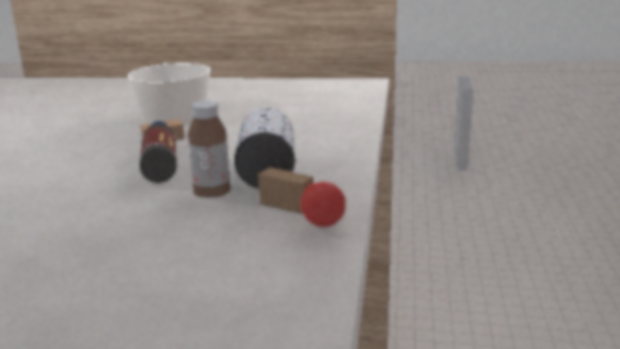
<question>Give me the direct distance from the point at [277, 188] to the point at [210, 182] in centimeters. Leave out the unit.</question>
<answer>9</answer>
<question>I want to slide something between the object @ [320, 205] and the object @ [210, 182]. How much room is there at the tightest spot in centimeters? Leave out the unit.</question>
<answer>12</answer>
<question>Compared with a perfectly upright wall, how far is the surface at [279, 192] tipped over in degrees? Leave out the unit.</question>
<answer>0</answer>
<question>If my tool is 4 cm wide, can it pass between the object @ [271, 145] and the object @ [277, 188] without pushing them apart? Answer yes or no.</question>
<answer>no</answer>
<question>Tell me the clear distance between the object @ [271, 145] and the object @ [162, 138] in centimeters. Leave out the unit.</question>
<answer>8</answer>
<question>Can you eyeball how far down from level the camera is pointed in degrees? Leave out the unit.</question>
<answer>22</answer>
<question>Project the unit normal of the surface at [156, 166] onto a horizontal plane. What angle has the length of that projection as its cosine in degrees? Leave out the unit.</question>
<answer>0</answer>
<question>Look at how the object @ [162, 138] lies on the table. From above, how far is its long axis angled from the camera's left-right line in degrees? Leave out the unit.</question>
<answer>78</answer>
